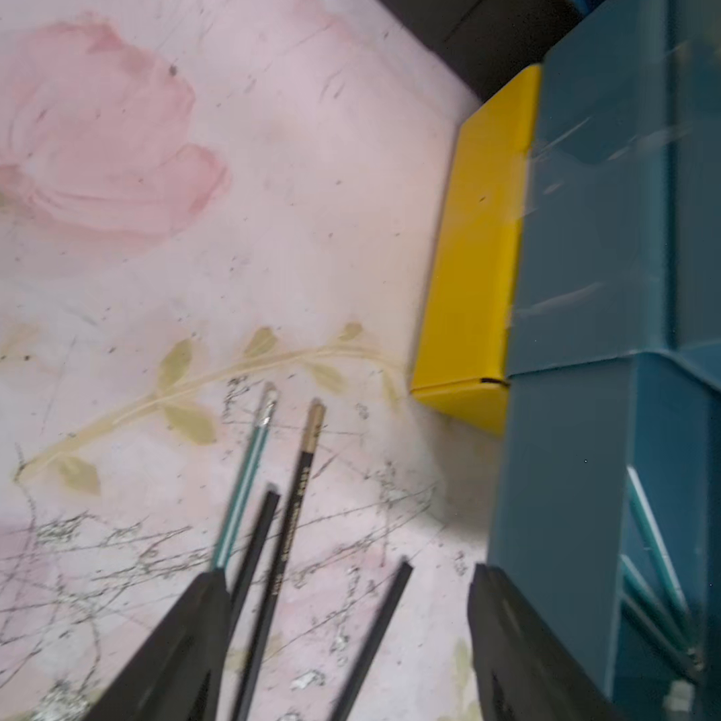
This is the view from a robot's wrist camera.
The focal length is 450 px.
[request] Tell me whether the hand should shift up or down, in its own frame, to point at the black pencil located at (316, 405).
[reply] Move the gripper down.
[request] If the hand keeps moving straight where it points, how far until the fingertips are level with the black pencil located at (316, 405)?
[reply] Still 14.9 cm.
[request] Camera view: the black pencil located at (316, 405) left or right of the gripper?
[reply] Pretty sure it's left.
